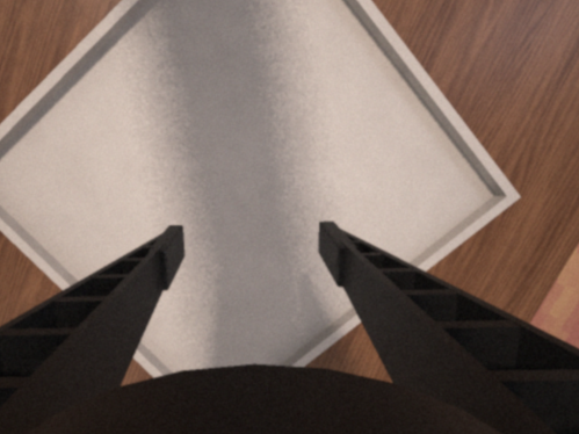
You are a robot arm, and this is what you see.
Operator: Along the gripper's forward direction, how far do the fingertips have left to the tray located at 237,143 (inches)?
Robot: 4 in
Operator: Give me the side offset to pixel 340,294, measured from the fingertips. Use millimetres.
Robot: 71 mm right
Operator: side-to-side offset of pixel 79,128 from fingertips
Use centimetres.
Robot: 12 cm left
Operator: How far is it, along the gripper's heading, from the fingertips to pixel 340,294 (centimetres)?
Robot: 11 cm
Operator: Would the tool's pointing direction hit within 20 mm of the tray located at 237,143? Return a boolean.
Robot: false
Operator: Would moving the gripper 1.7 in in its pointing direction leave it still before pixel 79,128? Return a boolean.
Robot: true
